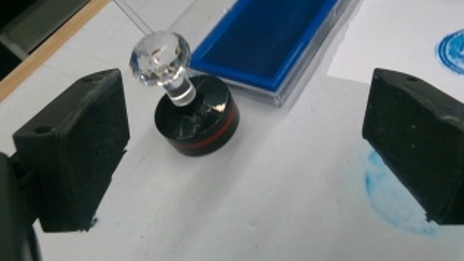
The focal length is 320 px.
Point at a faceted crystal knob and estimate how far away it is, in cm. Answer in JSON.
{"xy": [161, 53], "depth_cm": 16.8}
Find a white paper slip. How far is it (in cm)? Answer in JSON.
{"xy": [460, 42], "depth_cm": 19.1}
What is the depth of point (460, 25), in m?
0.20
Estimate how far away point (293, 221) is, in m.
0.16
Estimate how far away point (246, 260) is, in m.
0.16
